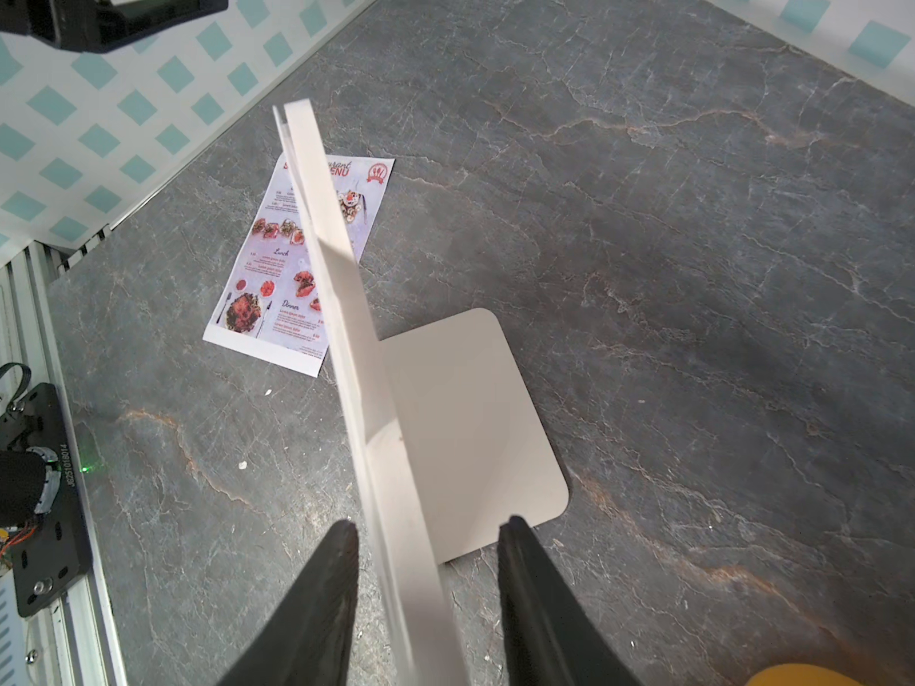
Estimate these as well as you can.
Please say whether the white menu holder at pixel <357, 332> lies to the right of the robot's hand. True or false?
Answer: False.
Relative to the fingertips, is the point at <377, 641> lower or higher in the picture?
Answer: Lower.
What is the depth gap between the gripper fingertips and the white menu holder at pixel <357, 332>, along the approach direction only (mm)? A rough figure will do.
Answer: 23 millimetres.
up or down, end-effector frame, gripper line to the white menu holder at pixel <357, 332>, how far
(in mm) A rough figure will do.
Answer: Up by 45 millimetres.
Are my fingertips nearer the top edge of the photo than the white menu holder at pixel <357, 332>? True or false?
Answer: False.
